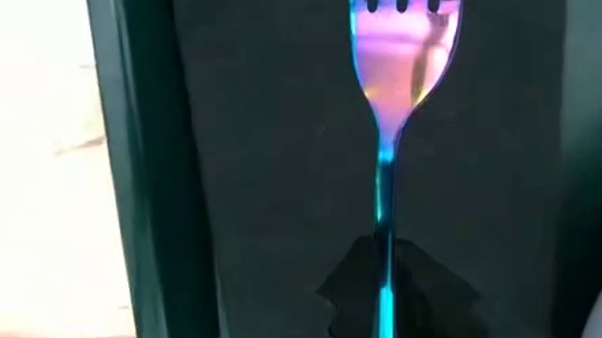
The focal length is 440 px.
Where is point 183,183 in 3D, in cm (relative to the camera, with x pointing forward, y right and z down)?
(14.8, -3.7, 0.5)

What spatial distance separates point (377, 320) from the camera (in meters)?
0.066

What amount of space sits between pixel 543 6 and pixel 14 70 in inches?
6.76

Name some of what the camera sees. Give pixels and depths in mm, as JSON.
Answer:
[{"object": "black napkin", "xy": [318, 138], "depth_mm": 151}, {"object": "iridescent metal fork", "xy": [391, 56], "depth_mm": 103}]

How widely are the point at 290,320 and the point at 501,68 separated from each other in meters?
0.118

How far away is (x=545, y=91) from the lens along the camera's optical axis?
5.72 inches

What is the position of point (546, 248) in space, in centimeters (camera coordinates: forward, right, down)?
(15.5, 9.2, 3.0)

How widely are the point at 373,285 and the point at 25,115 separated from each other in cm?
13.2

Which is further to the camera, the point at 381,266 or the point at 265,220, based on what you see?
the point at 265,220

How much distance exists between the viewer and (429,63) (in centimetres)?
10.2

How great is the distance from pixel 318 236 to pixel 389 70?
0.074 meters

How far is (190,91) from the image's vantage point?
0.484 ft

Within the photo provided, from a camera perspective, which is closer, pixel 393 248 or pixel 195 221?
pixel 393 248

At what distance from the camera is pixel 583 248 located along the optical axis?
15.5cm

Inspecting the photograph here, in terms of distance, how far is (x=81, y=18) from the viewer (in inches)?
5.72

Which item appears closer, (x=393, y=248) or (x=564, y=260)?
(x=393, y=248)

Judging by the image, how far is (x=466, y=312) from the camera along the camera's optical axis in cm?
6.4

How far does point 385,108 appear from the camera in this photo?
105 millimetres
